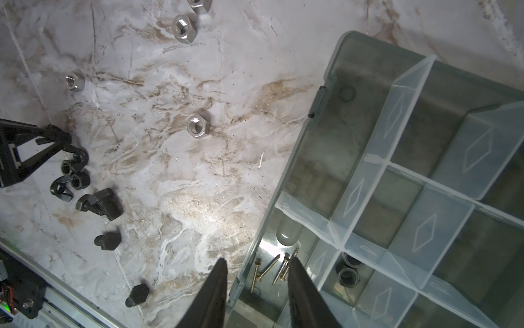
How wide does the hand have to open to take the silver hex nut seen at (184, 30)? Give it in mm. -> 26
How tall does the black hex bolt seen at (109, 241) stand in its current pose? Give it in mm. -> 22
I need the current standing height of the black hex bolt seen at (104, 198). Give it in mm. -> 24
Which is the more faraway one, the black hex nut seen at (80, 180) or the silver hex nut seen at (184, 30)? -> black hex nut
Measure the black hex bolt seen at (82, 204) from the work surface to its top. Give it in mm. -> 22
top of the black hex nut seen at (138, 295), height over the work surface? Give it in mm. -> 23
